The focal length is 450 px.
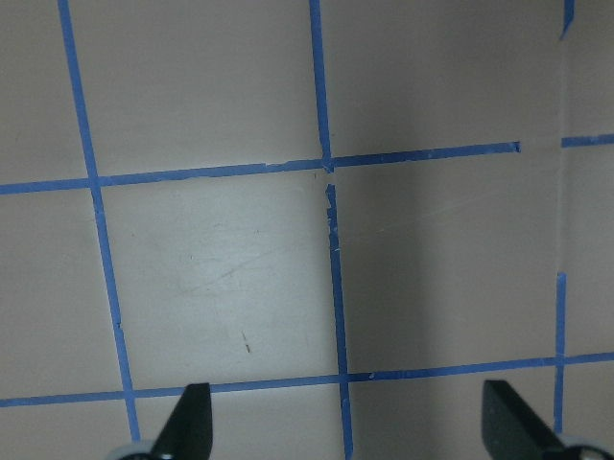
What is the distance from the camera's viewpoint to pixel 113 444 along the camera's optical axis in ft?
1.723

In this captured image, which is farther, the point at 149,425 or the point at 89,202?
the point at 149,425

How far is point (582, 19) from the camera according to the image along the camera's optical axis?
16.60 inches

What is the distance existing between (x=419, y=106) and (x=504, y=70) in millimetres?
87

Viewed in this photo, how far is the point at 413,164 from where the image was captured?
1.494ft

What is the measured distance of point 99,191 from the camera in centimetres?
45.9

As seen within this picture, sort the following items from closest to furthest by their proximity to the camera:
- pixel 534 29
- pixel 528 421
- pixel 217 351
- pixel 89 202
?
pixel 528 421, pixel 534 29, pixel 89 202, pixel 217 351

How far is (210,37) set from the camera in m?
0.425

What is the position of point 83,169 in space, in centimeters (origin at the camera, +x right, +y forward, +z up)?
(-23.4, 45.4, 6.1)

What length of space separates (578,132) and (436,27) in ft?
0.581

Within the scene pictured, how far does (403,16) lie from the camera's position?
422mm

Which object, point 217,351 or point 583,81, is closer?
point 583,81

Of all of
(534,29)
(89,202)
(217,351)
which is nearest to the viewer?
(534,29)

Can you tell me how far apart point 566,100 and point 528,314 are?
9.00 inches

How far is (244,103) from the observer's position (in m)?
0.440

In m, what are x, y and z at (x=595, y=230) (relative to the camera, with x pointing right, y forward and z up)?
(0.296, 0.472, -0.001)

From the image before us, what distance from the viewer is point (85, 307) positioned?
1.598 ft

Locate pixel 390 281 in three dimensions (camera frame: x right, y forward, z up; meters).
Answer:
(0.082, 0.484, -0.056)

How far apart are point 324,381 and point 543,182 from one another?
0.318 metres

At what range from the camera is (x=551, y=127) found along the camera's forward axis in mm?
446

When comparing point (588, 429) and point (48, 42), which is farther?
point (588, 429)

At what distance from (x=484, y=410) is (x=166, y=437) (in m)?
0.091

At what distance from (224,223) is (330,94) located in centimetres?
17.0
